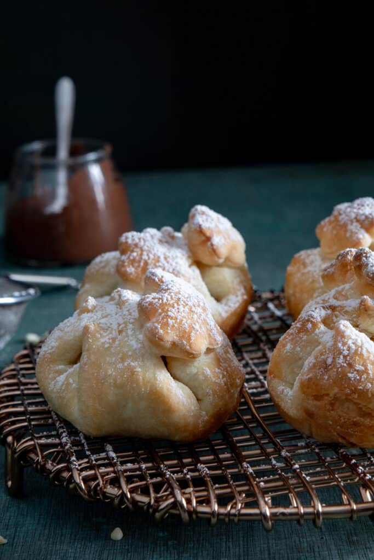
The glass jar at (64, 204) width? ~8.4 cm
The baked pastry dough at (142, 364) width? ~8.8 cm
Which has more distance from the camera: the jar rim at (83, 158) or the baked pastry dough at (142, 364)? the jar rim
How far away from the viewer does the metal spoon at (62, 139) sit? ~68.1 cm
